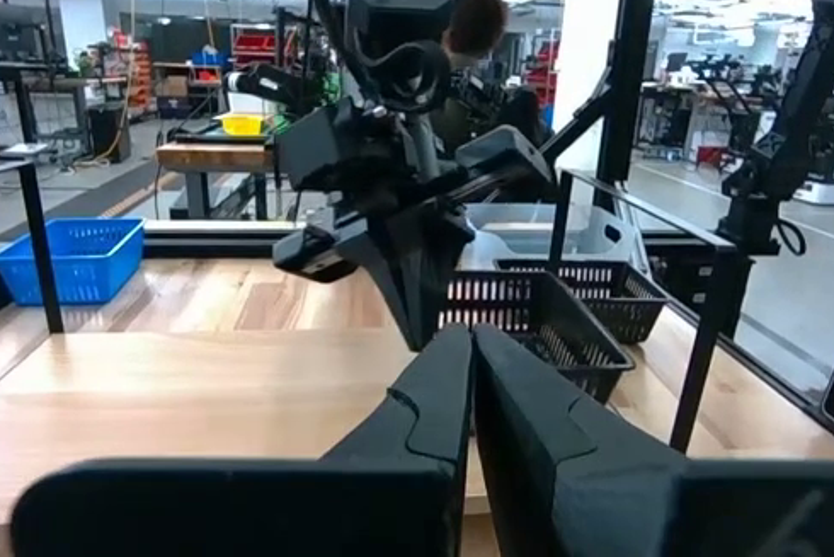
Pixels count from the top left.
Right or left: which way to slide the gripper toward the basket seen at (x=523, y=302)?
right
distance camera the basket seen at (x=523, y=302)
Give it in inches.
about 19.1 inches
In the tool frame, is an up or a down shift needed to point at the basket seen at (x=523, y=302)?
down
